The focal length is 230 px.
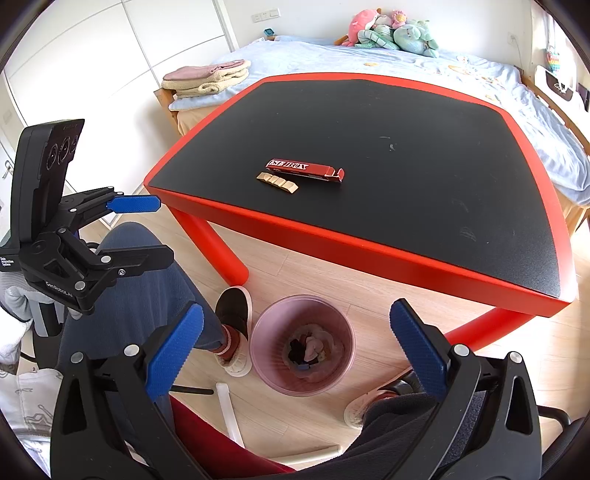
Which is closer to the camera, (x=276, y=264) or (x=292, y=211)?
(x=292, y=211)

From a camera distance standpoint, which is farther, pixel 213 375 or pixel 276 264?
pixel 276 264

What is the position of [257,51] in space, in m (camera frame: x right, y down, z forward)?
(-0.206, -1.065, 0.947)

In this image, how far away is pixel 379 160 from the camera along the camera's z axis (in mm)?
258

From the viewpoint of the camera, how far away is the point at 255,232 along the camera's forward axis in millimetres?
268

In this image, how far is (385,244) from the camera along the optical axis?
0.19 meters

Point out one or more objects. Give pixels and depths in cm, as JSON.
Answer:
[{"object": "red table leg", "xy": [214, 247], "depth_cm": 57.2}]

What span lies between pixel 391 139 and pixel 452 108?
21.9cm

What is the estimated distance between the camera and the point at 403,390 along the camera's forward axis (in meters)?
0.40

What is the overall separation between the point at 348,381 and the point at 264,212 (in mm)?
513

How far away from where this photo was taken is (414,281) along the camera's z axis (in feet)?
0.64

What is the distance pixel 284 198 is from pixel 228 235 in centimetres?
66.1

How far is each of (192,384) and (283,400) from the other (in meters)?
0.30

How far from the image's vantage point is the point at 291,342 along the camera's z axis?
574 millimetres

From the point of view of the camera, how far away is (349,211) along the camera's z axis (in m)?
0.22

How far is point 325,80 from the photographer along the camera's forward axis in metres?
0.47

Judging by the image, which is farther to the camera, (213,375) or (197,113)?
(197,113)

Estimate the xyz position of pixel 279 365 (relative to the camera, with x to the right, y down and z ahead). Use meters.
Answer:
(-0.036, 0.312, 0.502)
